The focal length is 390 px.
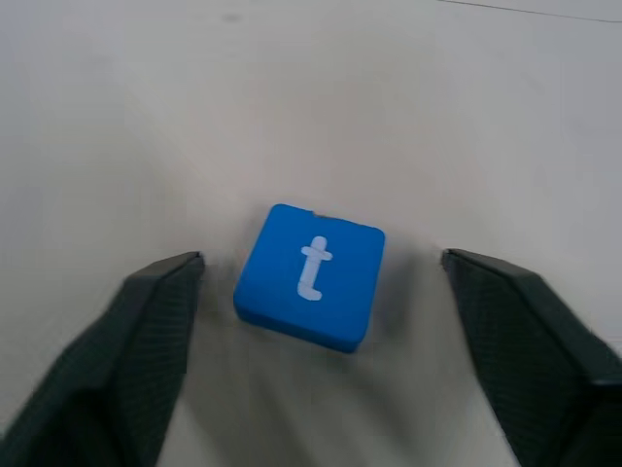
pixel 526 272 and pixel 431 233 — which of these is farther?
pixel 431 233

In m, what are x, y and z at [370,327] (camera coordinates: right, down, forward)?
(0.017, 0.025, 0.101)

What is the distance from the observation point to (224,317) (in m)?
0.10

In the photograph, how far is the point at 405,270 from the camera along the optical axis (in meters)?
0.11

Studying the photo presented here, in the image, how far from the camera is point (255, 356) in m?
0.10

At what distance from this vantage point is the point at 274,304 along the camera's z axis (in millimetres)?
88

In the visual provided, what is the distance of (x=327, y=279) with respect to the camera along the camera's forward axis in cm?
9.4

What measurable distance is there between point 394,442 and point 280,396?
0.03 metres

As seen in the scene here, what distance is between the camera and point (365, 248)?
0.10 meters

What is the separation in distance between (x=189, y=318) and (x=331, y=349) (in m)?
0.03

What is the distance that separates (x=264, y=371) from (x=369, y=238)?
0.04m

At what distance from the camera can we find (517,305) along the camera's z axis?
69 mm

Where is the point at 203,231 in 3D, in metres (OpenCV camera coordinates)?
(-0.030, -0.001, 0.111)

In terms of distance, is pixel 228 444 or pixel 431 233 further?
pixel 431 233

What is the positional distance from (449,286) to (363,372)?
34 mm

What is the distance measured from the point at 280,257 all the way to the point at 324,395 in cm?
3.4

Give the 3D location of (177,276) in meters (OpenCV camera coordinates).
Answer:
(-0.026, 0.009, 0.079)

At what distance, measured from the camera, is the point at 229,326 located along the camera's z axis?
9.9 cm

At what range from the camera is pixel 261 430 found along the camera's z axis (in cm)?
8.5

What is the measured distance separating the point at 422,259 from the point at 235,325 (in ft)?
0.18
